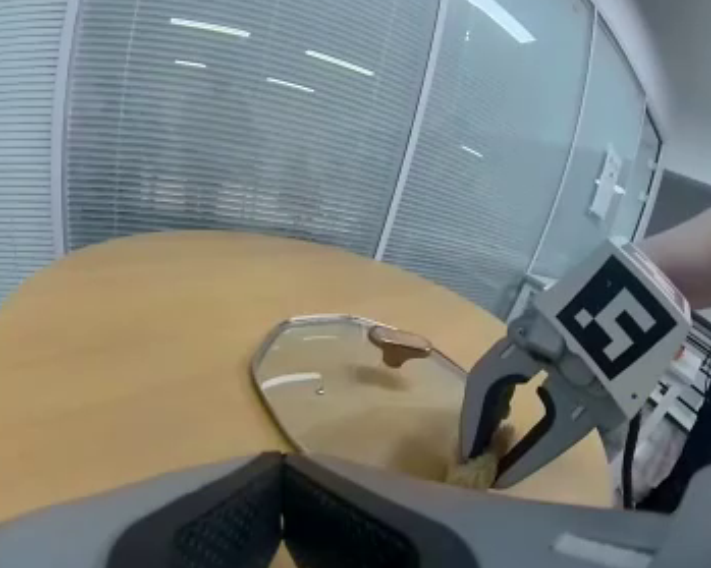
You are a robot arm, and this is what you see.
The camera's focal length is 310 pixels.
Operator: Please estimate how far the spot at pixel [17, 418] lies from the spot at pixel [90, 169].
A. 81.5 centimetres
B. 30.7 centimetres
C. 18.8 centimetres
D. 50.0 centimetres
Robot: A
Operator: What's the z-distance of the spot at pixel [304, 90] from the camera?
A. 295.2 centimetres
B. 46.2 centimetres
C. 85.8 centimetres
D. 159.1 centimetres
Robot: C
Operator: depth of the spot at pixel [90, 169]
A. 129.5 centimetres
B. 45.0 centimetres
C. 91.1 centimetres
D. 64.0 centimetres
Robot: D
